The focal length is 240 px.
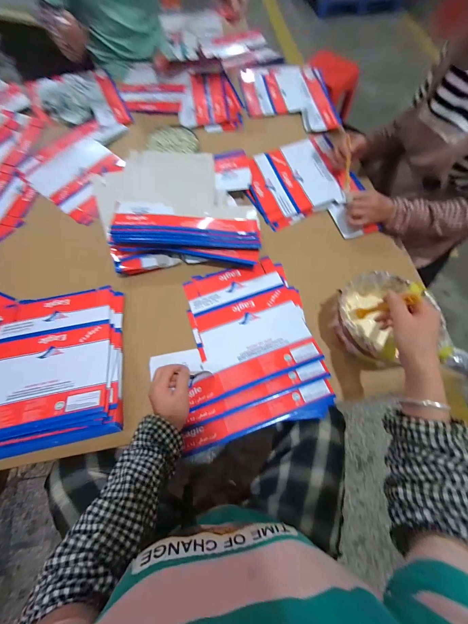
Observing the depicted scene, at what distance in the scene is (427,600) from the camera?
0.631 ft

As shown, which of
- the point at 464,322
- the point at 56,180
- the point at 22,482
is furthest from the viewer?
the point at 464,322

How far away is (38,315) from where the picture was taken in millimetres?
563

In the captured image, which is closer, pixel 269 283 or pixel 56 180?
pixel 269 283

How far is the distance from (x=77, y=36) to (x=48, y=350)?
3.727 feet

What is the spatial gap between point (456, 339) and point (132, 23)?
2.24 m

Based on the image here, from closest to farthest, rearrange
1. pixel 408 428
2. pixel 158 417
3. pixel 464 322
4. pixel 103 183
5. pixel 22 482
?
pixel 408 428 → pixel 158 417 → pixel 103 183 → pixel 22 482 → pixel 464 322

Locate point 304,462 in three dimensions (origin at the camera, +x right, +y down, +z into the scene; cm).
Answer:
(13.8, 29.5, 47.3)

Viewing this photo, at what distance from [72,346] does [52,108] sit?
82.4 cm

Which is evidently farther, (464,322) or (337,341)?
(464,322)

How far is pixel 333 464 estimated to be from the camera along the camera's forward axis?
47.0 centimetres

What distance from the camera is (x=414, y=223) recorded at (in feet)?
2.07

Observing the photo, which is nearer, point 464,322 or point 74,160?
point 74,160

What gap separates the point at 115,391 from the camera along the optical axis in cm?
48.3

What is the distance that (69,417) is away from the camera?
441mm

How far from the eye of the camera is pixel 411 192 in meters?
0.73

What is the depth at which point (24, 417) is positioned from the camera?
434 millimetres

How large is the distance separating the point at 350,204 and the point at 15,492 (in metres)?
1.72

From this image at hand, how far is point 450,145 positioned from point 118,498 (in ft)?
3.22

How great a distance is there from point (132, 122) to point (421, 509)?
3.856 feet

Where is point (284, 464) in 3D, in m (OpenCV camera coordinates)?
(0.103, 0.310, 0.491)

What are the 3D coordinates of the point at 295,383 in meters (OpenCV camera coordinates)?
(0.125, 0.146, 0.494)

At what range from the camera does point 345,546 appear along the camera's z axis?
39.75 inches
